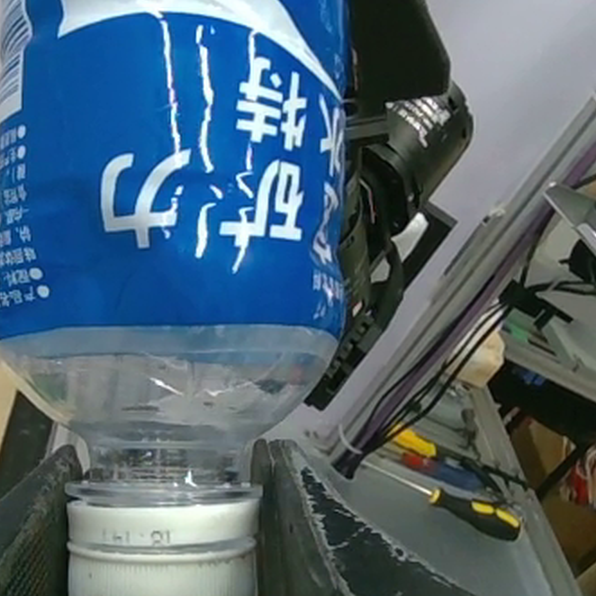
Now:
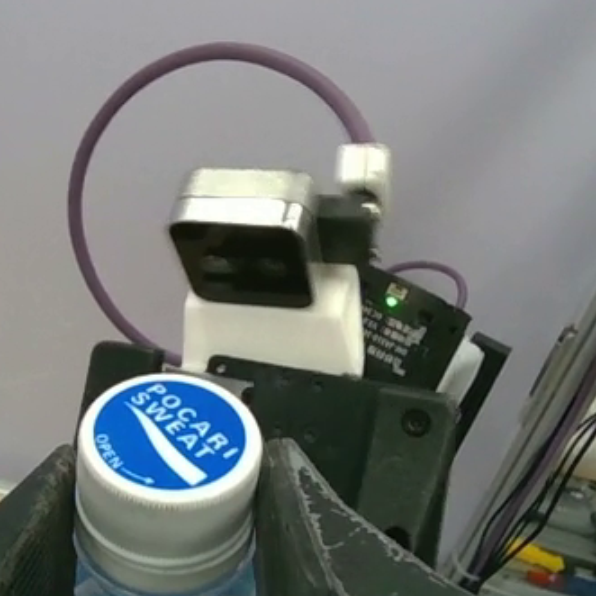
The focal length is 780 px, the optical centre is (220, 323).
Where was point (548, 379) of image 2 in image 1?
[466, 257]
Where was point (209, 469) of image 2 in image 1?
moved
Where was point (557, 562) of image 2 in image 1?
[430, 449]
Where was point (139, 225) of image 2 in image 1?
hidden
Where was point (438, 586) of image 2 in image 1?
on the gripper
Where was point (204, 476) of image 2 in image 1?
moved
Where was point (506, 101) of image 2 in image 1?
out of view
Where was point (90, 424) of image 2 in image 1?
moved
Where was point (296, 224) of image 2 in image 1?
out of view
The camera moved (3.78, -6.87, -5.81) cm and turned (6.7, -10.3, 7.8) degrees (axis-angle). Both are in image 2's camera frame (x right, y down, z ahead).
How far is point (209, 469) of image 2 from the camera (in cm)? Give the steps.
Same point in image 1: it moved, so can't triangulate
Depth by eye ≈ 12.1 cm
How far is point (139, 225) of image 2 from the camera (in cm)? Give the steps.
Same point in image 1: hidden, so can't triangulate
Depth by eye ≈ 67.8 cm
